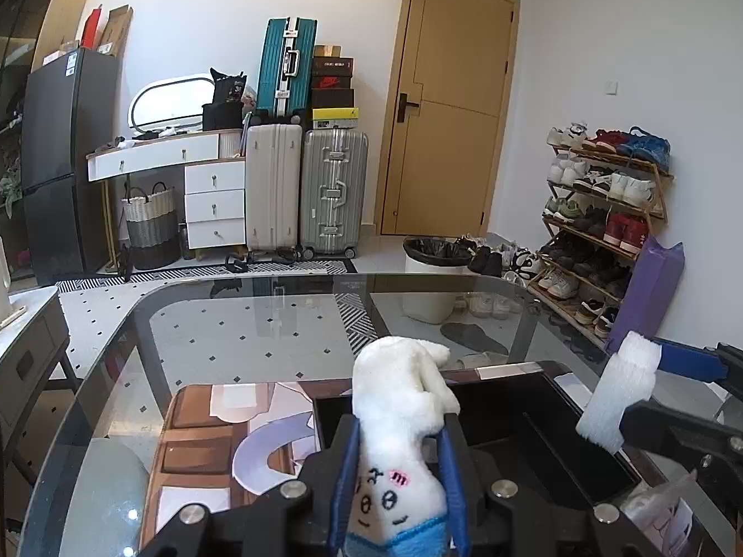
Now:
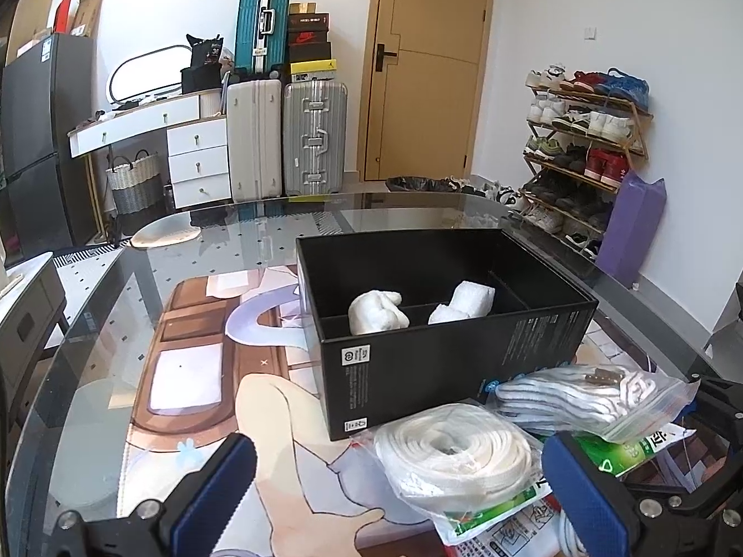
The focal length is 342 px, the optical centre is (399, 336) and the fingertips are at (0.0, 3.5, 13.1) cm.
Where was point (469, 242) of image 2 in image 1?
[508, 384]
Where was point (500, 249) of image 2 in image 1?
[540, 392]
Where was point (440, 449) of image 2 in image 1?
out of view
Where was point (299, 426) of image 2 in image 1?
out of view
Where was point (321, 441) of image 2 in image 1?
out of view
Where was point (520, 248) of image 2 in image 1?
[563, 401]
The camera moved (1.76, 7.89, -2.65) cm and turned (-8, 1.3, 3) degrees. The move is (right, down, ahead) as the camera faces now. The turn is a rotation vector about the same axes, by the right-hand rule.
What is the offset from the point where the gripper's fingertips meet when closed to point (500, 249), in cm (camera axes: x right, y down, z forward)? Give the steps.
Same point in image 1: (540, 392)
Lens distortion: too large to triangulate
Depth by eye ≈ 27.9 cm
Right of the camera ≈ 8.7 cm
Down from the camera ≈ -7.5 cm
Offset = (right, down, depth) - fingertips = (8.7, -7.5, 27.9) - (0.0, 3.5, 13.1) = (8.7, -11.0, 14.8) cm
Between the fingers? no
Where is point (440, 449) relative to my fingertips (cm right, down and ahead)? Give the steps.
Same point in image 1: out of view, so can't triangulate
Depth by eye ≈ 14.6 cm
Right of the camera ≈ 1.8 cm
Down from the camera ≈ 5.1 cm
Offset = (right, down, depth) - fingertips = (1.8, 5.1, 14.6) - (0.0, 3.5, 13.1) = (1.8, 1.6, 1.5) cm
Between the fingers? no
